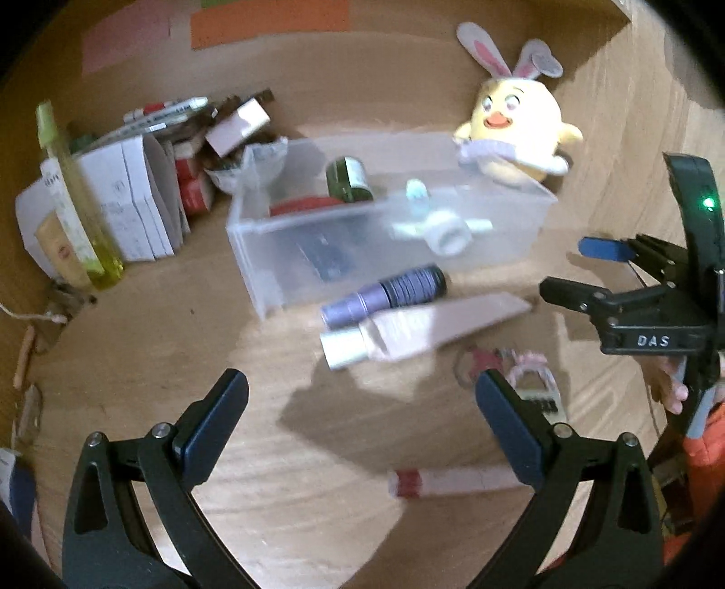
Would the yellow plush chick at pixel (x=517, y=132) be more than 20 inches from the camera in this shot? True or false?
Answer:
false
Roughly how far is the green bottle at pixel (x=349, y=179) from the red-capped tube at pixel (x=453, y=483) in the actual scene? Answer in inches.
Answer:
about 9.7 inches
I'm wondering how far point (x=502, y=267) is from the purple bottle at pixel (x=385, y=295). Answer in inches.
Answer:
about 5.1 inches
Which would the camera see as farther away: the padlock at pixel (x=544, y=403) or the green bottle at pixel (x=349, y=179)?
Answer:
the green bottle
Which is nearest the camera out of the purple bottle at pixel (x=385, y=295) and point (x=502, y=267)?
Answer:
the purple bottle at pixel (x=385, y=295)
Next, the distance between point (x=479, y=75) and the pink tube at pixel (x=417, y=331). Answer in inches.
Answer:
about 17.6 inches
